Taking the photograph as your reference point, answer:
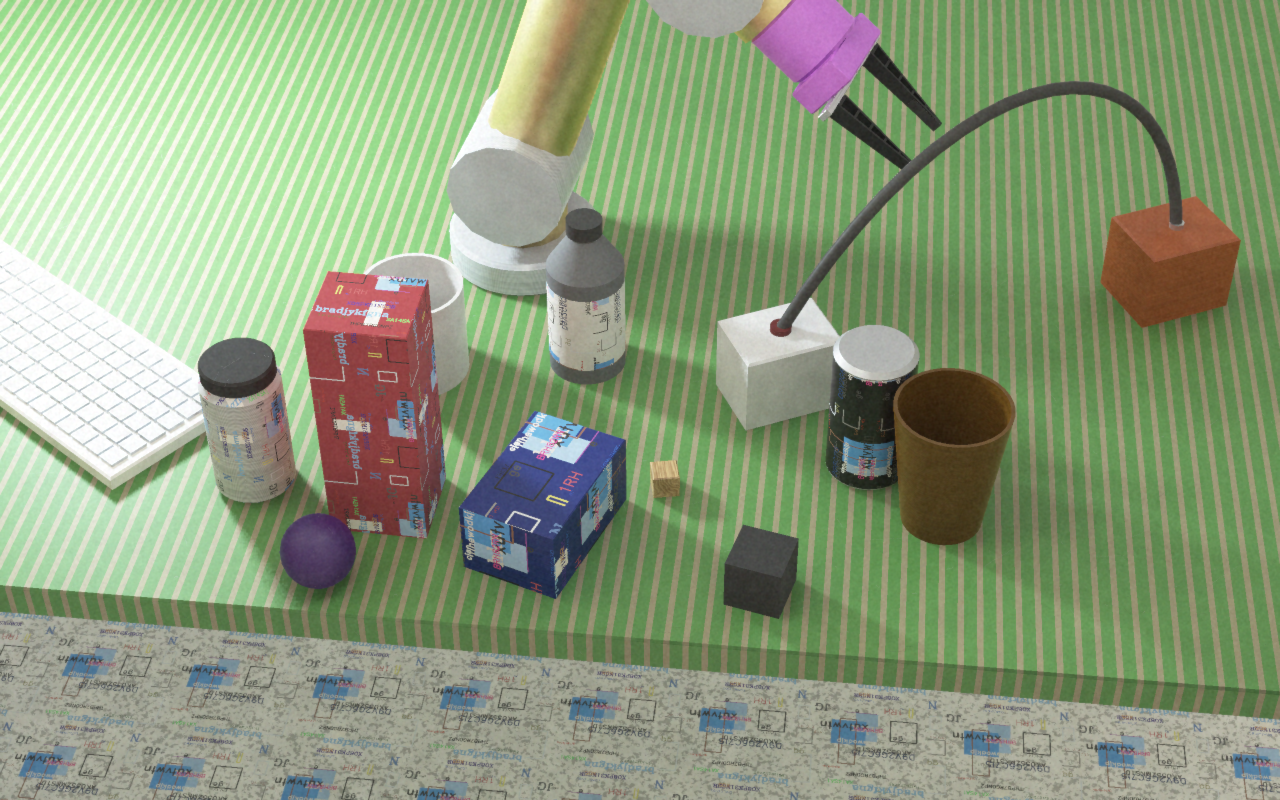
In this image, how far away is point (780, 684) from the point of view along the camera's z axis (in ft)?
9.004

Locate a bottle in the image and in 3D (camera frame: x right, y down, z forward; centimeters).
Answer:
(586,302), at (-4.4, -7.9, 171.3)

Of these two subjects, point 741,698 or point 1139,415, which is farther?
point 741,698

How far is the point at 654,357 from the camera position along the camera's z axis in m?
1.797

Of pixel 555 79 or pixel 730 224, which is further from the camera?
pixel 730 224

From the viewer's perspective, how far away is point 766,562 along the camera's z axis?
61.00 inches

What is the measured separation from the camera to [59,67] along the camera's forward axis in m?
2.154

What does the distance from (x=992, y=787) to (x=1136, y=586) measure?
3.551ft

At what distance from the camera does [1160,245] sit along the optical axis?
1789 millimetres

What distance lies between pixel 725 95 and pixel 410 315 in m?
0.683

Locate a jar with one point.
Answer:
[246,420]

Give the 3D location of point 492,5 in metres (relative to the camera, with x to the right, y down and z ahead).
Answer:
(-0.157, -0.420, 2.243)

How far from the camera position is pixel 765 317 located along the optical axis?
5.655ft

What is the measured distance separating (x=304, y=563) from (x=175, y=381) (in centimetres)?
27.5

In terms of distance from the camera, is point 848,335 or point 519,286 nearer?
point 848,335

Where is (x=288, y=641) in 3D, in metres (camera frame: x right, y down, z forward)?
(-0.469, 0.322, 2.807)

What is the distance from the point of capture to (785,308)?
173.2 cm

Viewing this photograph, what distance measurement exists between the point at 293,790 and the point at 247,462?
1089 mm

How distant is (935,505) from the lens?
62.65 inches
